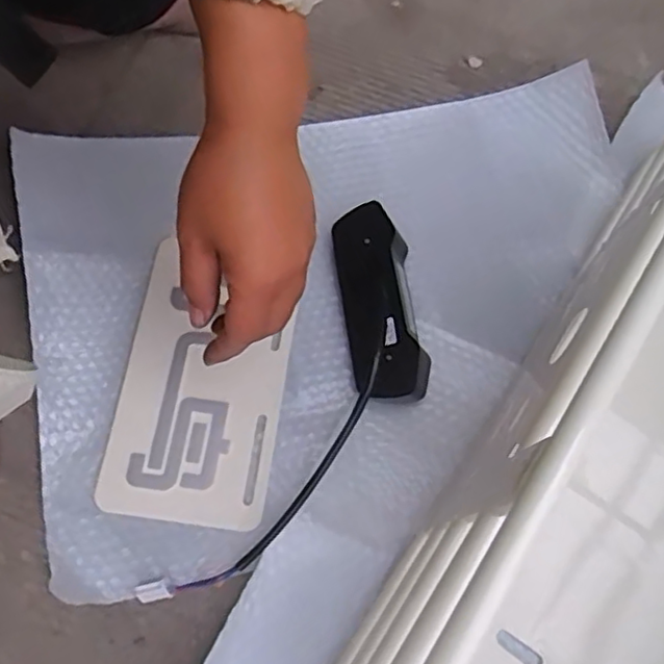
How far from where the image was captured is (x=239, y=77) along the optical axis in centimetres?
32.9

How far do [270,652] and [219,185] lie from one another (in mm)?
300

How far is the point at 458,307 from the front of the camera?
0.539 metres

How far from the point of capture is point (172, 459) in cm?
48.6

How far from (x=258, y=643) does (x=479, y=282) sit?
1.033 ft

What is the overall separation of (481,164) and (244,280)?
30.8cm

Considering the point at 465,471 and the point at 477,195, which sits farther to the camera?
the point at 477,195

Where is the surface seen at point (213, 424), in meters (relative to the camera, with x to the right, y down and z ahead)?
(-0.087, 0.068, 0.498)

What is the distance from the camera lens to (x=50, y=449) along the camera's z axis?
480mm

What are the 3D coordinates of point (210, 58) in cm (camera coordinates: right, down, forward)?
(-6.0, -13.4, 33.2)

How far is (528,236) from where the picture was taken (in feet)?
1.841

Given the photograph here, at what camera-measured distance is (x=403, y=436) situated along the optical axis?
50.1 centimetres

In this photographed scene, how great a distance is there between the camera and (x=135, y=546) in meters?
0.464

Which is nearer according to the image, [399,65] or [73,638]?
[73,638]

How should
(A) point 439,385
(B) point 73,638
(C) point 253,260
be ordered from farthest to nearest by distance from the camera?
(A) point 439,385 > (B) point 73,638 > (C) point 253,260

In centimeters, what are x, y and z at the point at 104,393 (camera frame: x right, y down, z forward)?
(-16.8, 4.6, 49.9)

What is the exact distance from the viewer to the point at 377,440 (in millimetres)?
497

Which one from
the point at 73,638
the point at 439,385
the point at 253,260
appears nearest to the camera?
the point at 253,260

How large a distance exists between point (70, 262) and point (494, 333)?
332 mm

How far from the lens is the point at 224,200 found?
35.1cm

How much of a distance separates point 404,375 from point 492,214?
17.6 centimetres

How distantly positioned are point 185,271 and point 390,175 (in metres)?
0.262

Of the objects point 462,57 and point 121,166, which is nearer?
point 121,166
